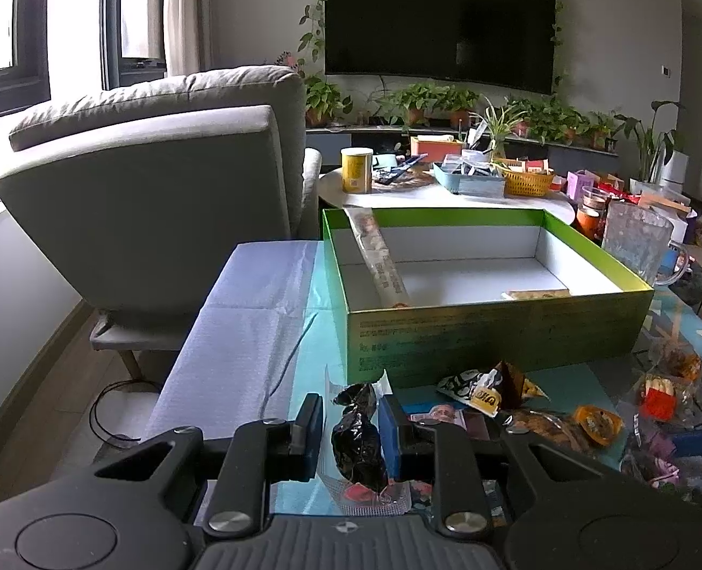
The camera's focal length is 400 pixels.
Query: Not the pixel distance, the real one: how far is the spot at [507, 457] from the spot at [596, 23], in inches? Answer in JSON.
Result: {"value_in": 136.1}
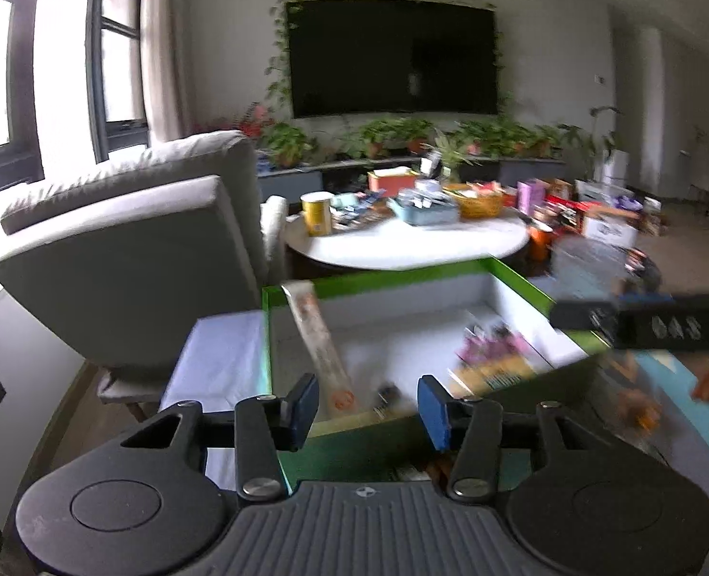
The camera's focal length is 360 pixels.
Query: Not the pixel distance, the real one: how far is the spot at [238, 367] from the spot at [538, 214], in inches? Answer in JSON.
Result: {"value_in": 40.7}
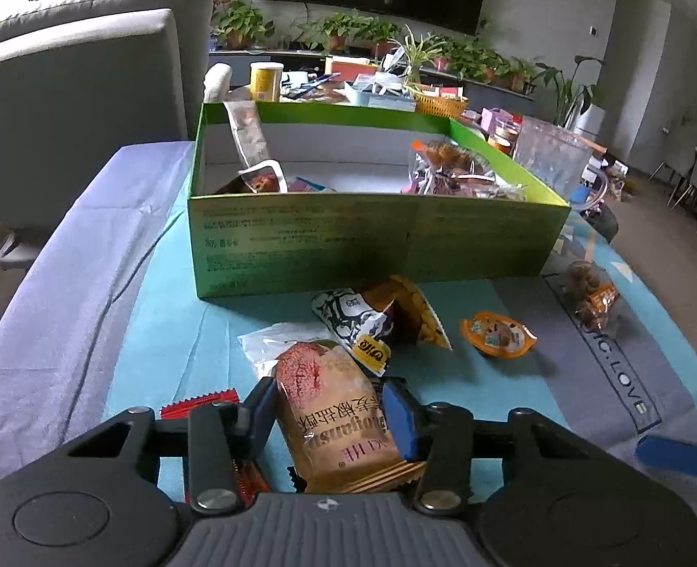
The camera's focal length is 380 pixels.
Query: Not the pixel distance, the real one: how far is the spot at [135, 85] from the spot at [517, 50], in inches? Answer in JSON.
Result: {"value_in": 120.8}
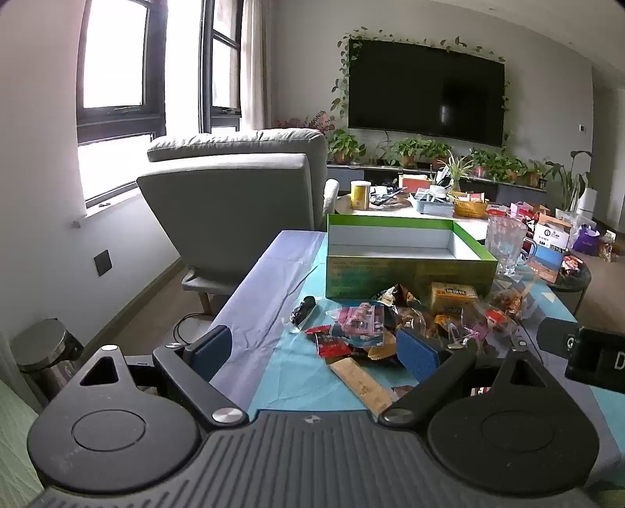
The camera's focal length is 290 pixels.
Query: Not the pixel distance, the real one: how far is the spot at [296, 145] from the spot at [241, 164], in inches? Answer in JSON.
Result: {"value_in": 7.0}
